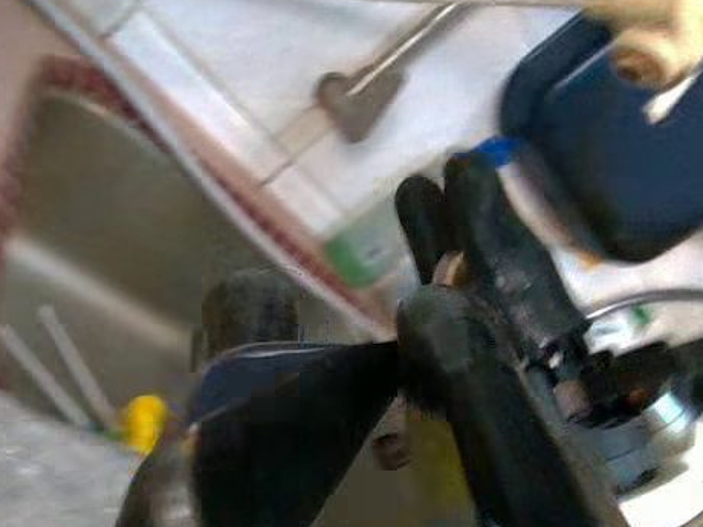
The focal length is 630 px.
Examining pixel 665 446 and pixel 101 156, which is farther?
pixel 101 156

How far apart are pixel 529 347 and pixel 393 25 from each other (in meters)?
0.417

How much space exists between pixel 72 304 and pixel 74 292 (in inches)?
0.41

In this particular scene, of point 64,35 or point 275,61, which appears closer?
point 64,35

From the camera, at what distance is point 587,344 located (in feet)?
0.628

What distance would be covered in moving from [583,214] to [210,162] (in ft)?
1.281

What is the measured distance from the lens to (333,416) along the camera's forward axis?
8.1cm

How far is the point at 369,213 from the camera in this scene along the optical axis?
0.617 metres

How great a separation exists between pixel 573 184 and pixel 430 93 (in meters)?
0.174

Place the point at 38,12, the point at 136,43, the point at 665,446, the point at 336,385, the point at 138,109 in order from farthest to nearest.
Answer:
the point at 136,43, the point at 138,109, the point at 38,12, the point at 665,446, the point at 336,385

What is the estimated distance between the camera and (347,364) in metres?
0.089

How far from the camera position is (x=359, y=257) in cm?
61.1

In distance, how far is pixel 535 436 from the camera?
6.4 centimetres

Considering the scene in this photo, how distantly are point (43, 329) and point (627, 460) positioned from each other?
1.304ft

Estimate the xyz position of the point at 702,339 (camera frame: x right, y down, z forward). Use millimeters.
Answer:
(120, 27, 219)

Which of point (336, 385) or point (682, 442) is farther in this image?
point (682, 442)

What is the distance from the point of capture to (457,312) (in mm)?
89

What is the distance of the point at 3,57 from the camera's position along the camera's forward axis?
0.317 meters

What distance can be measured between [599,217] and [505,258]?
0.504 metres

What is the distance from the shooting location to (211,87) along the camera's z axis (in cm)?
51.8

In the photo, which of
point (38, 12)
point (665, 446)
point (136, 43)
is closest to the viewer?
point (665, 446)

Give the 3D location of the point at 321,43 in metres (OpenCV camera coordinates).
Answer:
(-0.026, -0.184, 0.525)

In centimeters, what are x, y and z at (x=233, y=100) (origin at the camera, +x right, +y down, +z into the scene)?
(-10.3, -14.1, 53.1)
